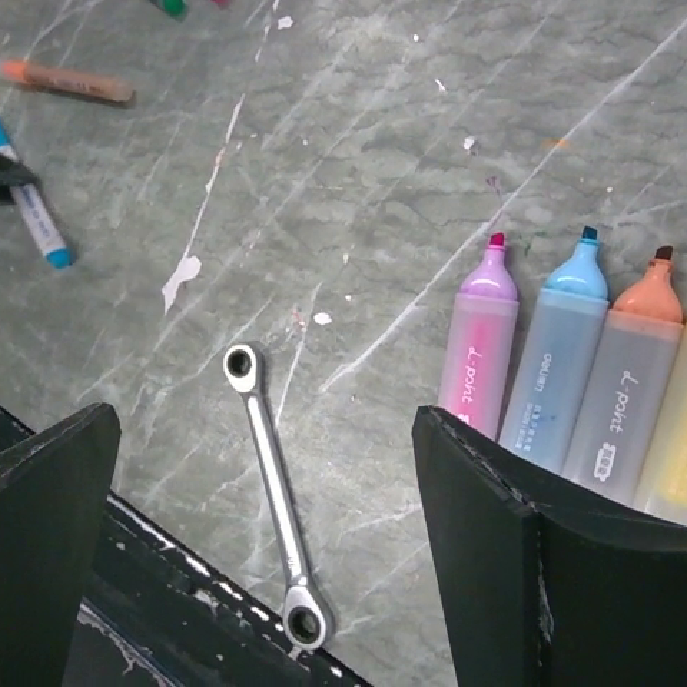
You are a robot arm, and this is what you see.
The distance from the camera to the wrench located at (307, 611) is 11 inches.
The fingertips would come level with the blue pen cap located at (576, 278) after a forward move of 3 inches.
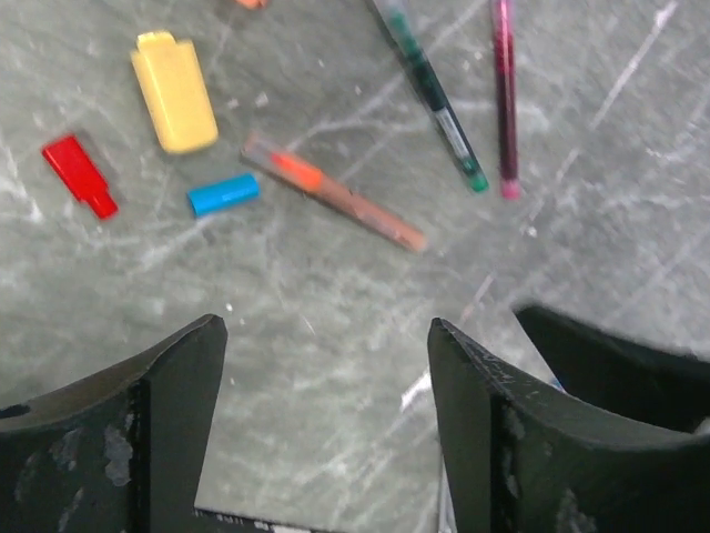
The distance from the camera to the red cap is 7 inches.
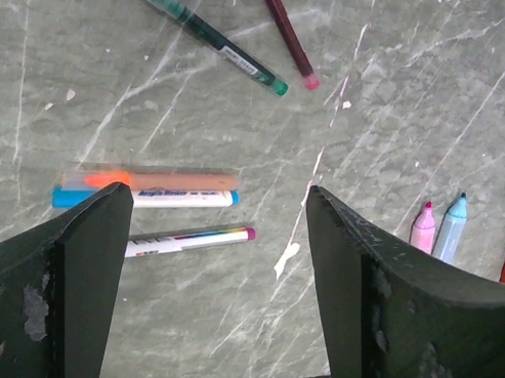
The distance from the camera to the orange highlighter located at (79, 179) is 10 inches.
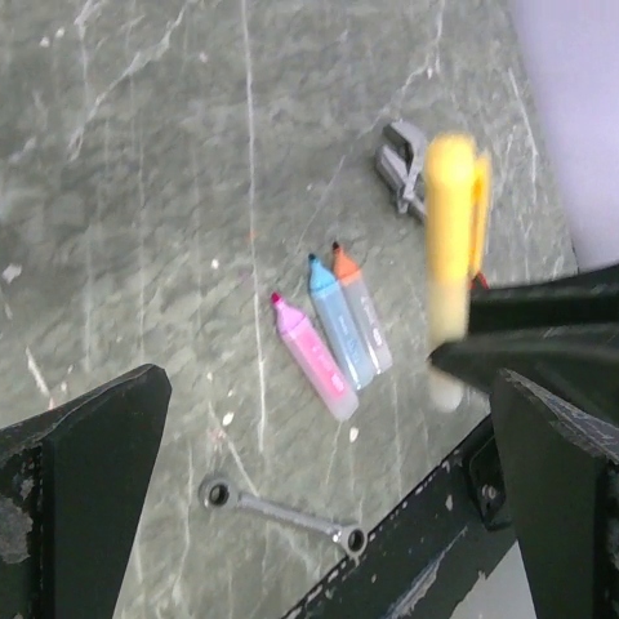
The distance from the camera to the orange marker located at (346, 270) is 16 inches.
